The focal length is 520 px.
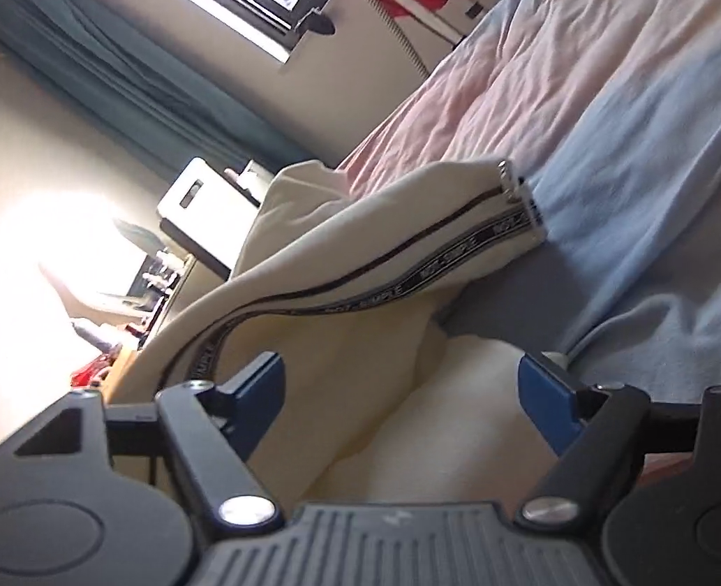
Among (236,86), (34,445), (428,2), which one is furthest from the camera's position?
(236,86)

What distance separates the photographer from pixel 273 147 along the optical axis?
200.3cm

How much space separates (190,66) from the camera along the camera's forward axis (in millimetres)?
1892

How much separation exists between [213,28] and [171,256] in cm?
89.1

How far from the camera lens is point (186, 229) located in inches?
56.94

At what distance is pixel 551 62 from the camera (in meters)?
0.40

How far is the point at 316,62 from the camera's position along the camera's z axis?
5.867 feet

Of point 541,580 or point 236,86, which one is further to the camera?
point 236,86

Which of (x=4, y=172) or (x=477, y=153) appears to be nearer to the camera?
(x=477, y=153)

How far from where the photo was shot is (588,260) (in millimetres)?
254

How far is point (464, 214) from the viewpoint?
10.42 inches

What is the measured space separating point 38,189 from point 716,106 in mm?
2173

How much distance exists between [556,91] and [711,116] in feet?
0.61

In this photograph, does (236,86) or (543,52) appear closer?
(543,52)

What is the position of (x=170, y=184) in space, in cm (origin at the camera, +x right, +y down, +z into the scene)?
(-85.9, -46.7, 219.5)

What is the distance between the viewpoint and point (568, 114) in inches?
13.70

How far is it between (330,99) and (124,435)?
195.5 centimetres

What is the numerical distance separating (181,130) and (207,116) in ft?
0.40

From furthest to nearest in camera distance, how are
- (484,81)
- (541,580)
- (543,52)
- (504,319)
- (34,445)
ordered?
(484,81), (543,52), (504,319), (34,445), (541,580)

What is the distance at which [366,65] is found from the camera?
68.64 inches

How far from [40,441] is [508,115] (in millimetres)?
452

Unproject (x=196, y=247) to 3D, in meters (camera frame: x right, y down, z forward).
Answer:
(-0.475, -0.124, 1.450)

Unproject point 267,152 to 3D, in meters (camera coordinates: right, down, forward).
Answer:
(-0.379, -0.557, 2.020)
